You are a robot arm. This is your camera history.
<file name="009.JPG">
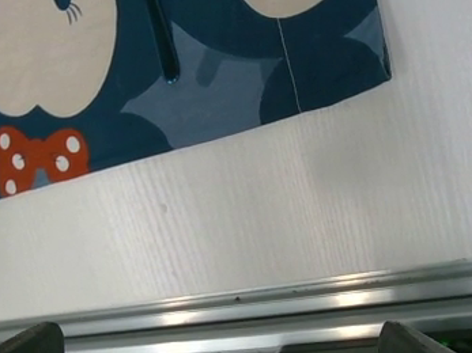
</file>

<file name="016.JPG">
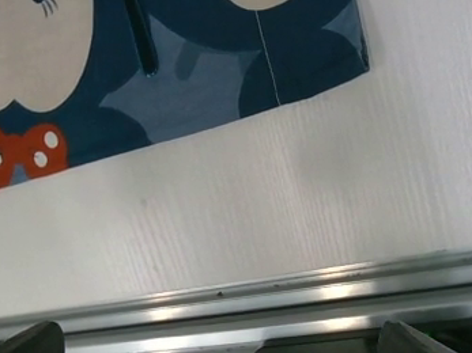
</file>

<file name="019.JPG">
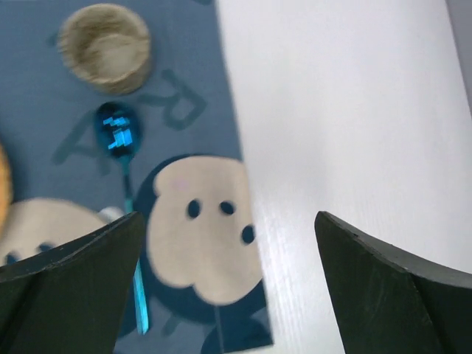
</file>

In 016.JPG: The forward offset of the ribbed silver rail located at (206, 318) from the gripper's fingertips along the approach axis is 10.5 cm.
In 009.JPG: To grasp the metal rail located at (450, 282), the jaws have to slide right.
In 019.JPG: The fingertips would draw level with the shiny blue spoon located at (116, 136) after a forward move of 10.9 cm.
